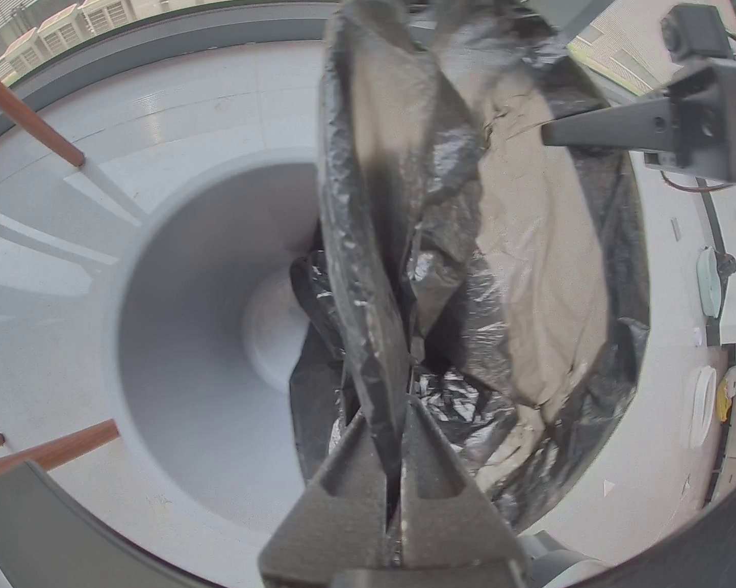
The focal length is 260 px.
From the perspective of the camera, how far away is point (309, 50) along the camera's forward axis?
0.378m

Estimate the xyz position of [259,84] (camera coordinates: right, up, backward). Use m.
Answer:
(-0.193, 0.351, -0.353)

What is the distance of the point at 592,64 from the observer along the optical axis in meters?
0.572

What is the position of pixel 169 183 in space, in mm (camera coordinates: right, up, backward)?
(-294, 152, -314)

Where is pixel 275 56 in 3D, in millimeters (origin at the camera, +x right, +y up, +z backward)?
(-182, 432, -361)

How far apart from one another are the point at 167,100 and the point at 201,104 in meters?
0.069

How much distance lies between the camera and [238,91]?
343 millimetres

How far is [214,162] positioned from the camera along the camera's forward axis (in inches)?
13.05

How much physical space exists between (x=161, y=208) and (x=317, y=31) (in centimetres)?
52.2

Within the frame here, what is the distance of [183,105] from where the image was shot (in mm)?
320

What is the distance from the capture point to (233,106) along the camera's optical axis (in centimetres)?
34.1

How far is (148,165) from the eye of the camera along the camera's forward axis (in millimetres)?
306

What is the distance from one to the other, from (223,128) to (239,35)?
0.214 metres

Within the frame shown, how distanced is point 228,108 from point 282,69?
0.127m

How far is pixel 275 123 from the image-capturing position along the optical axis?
35.7cm

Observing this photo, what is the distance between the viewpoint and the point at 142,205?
30.3cm
